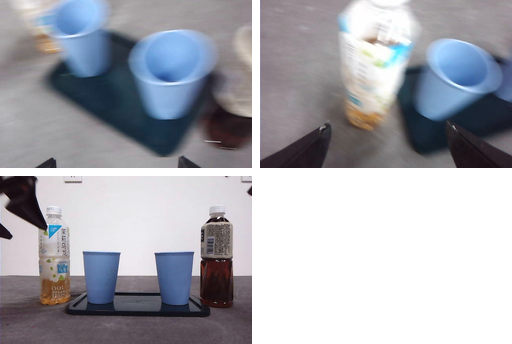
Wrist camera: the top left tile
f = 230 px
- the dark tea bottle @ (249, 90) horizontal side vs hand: Right.
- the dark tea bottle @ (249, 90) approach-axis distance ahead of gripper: 3.5 in.
